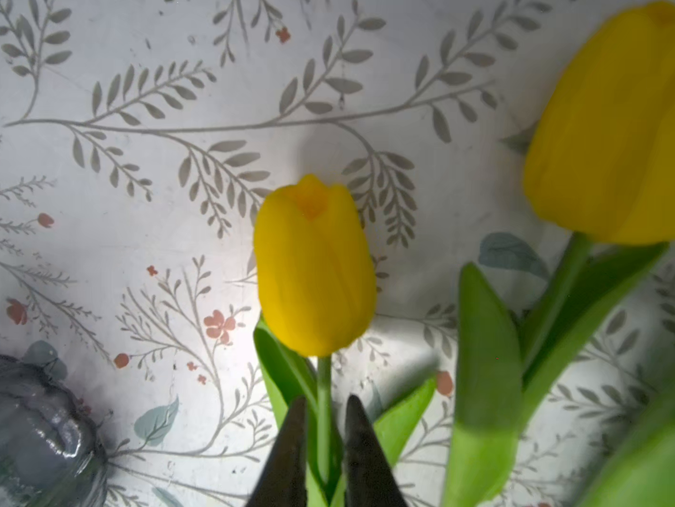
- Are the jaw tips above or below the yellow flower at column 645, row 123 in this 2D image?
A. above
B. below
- B
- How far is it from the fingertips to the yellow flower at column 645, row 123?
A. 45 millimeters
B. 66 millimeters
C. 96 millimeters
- C
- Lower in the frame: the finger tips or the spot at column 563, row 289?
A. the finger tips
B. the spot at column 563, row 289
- A
